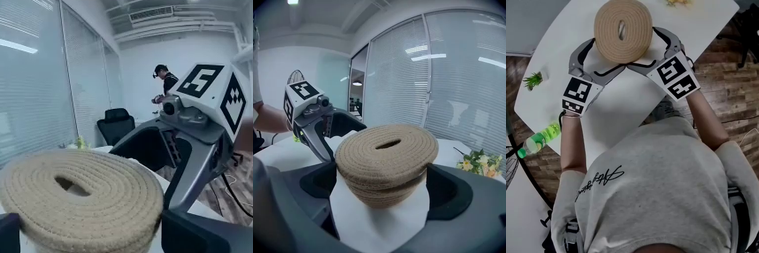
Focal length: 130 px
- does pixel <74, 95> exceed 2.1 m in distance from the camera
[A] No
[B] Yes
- [A]
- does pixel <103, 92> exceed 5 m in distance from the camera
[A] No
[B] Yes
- [A]
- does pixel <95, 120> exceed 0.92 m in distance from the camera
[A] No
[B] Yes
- [B]
